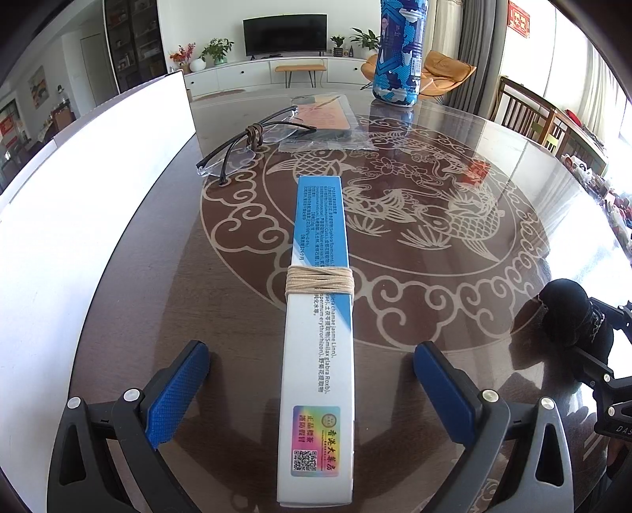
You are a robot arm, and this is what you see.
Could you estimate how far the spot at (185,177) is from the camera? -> 21.0cm
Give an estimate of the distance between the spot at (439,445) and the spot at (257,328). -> 11.4cm
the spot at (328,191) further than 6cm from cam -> yes
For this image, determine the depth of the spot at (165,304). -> 13.1cm
